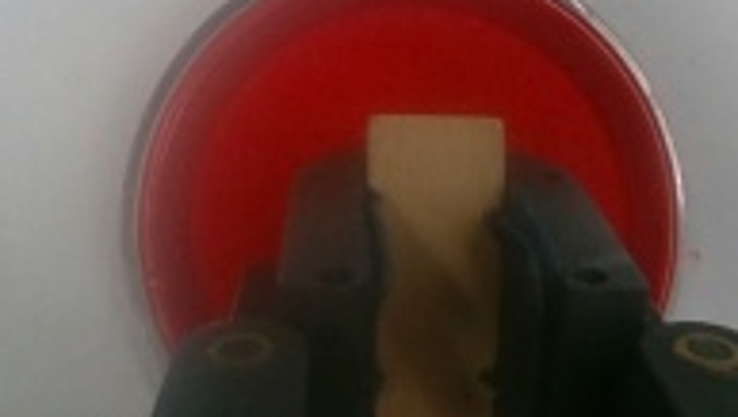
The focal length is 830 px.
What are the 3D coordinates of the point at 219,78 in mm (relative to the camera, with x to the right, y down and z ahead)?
(-20, -18, 114)

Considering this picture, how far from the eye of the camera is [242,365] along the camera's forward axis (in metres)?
0.070

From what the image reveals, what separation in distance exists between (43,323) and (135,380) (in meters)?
0.016

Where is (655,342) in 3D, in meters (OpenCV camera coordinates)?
(0.025, 0.012, 0.074)

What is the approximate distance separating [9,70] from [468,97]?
0.225 feet

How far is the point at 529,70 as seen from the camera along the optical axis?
4.75 inches

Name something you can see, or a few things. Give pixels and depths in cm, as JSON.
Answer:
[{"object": "small tan block", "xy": [437, 166], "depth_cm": 9.3}]

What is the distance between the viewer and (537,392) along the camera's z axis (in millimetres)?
79

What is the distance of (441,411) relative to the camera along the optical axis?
94 mm

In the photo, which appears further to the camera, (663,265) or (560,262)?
(663,265)

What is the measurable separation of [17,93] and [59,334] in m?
0.037

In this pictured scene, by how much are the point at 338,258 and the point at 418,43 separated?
50 mm

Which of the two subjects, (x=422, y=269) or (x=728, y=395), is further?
(x=422, y=269)

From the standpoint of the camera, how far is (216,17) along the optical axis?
0.115 m

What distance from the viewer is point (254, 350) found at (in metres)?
0.072

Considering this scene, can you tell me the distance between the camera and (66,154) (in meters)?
0.125

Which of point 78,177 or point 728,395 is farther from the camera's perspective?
point 78,177

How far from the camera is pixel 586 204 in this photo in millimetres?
89
